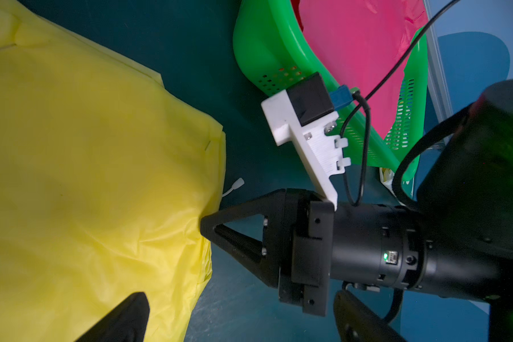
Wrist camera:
Prompt: I need to know whether the yellow sheet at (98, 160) is less than 0.063 meters from the hand's fingertips. Yes or no?
Response: No.

Prompt: Determine the lateral and vertical displacement of the end effector required to align it with the bright green perforated plastic basket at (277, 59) in the gripper frame.
Response: Right by 0.030 meters / up by 0.098 meters.

